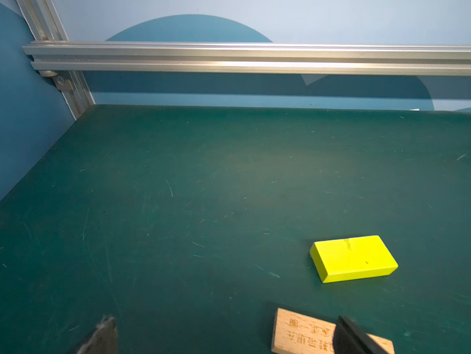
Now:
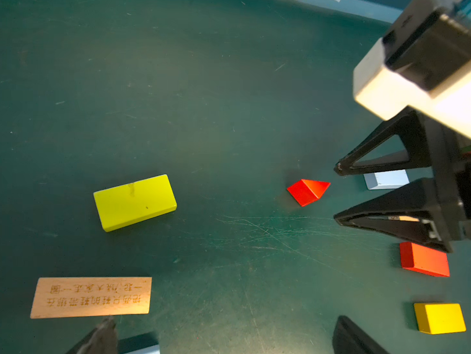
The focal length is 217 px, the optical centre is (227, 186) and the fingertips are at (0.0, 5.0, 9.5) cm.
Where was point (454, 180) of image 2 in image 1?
out of view
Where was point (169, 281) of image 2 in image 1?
out of view
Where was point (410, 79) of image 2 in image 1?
out of view
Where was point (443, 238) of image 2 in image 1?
out of view
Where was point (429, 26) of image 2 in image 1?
out of view
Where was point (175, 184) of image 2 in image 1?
[388, 246]
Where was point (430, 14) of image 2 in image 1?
out of view
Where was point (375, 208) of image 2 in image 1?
out of view
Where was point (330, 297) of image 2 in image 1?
out of view
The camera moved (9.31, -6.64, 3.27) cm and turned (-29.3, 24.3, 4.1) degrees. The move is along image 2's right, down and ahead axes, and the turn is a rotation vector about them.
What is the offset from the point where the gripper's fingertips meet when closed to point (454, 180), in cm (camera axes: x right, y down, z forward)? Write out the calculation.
Match in image 1: out of view, so can't triangulate
Estimated depth: about 12.9 cm
Right of the camera = (x - centre x) * depth / focal length = (454 - 227) * 12.9 / 217 = 13.5 cm
Down from the camera = (y - centre y) * depth / focal length = (180 - 186) * 12.9 / 217 = -0.4 cm
Offset = (right, down, depth) - fingertips = (13.5, -0.4, 12.9) - (0.0, 5.0, 9.5) = (13.5, -5.4, 3.4) cm
Would closing now pinch that exact spot? no
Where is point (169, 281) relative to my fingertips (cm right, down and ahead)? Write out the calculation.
Match in image 1: out of view, so can't triangulate
Estimated depth: about 17.9 cm
Right of the camera: about -4.8 cm
Down from the camera: about 7.3 cm
Offset = (right, down, depth) - fingertips = (-4.8, 7.3, 17.9) - (0.0, 5.0, 9.5) = (-4.8, 2.3, 8.4) cm
Would closing now pinch that exact spot? no
